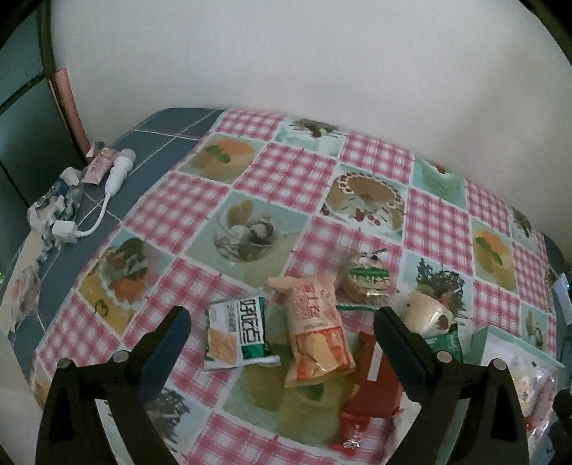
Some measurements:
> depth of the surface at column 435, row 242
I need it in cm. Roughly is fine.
approx. 27 cm
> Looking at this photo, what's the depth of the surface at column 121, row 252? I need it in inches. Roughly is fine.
approx. 10 in
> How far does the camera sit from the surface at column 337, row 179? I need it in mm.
approx. 333 mm
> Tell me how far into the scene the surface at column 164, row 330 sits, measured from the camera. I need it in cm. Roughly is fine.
approx. 8 cm
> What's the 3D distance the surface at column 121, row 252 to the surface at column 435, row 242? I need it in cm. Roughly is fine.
approx. 43 cm
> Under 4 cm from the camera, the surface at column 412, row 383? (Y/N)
N
